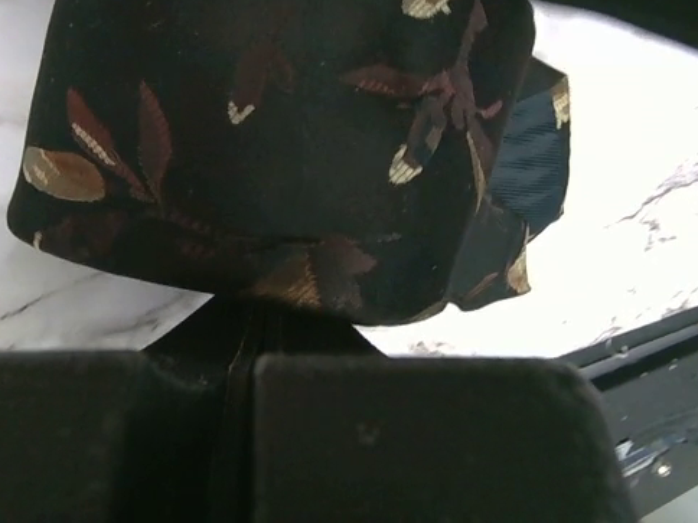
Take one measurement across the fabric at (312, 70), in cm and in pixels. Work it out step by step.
True span ≈ 7.6 cm
Edges: (52, 18), (510, 110)
Span in the image = √((510 − 52)² + (110 − 18)²) = 467 px
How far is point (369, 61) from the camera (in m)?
0.08
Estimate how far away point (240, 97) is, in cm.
7.5
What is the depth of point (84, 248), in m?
0.08
